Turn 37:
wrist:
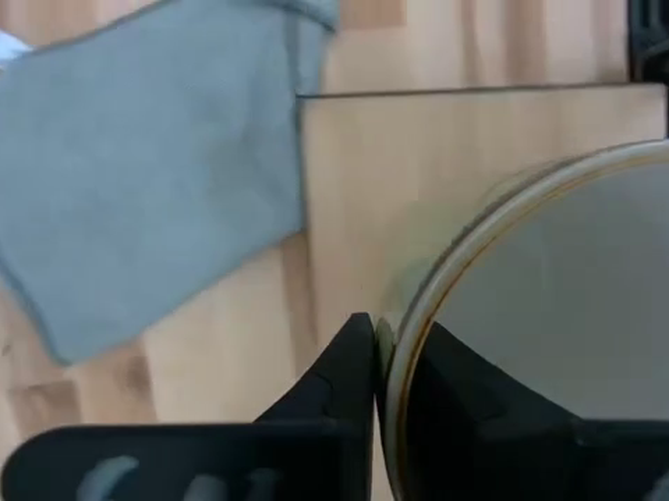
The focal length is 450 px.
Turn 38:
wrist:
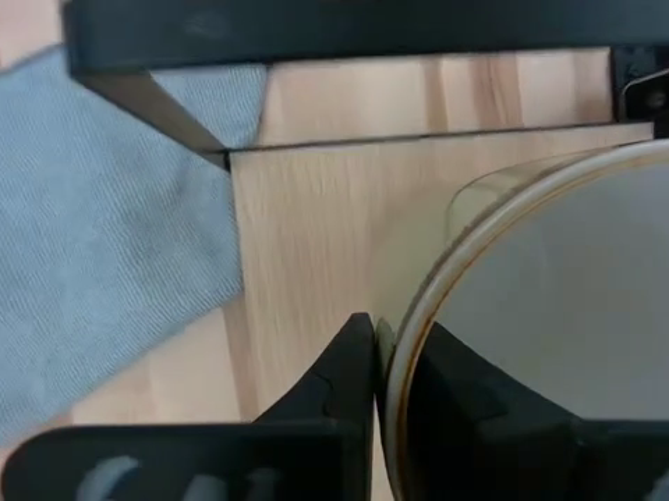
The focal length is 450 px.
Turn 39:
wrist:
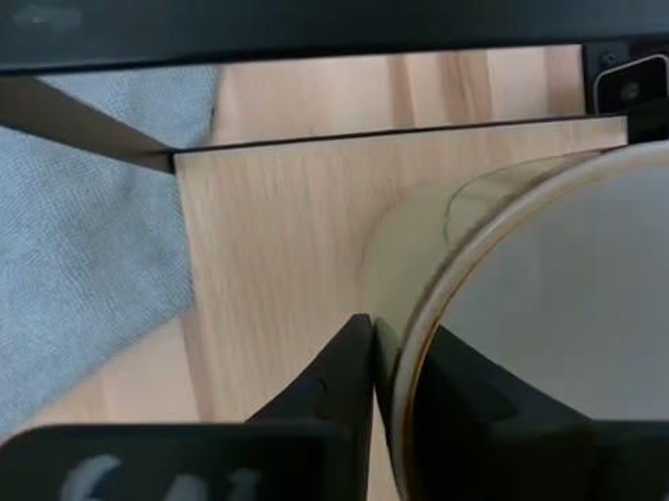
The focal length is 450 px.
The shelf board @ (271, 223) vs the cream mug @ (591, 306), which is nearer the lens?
cream mug

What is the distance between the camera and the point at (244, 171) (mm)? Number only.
186

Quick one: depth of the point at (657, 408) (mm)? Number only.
112

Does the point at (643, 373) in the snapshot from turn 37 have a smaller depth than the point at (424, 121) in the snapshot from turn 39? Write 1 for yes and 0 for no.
1

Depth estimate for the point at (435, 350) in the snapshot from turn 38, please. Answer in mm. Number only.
82

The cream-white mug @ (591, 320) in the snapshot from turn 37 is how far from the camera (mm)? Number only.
116

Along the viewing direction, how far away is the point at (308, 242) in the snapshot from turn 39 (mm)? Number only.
192

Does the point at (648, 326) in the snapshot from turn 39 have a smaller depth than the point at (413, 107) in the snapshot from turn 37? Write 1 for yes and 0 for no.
1

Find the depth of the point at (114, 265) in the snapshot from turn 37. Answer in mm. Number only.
259

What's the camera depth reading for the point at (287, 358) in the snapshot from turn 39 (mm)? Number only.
196

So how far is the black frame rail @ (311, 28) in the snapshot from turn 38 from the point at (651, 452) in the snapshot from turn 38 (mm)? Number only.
64

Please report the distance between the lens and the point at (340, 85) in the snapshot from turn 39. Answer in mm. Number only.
233

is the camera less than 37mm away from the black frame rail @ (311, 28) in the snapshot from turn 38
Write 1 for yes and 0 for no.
0

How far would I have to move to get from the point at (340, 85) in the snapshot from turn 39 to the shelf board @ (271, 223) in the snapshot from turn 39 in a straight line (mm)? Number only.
91

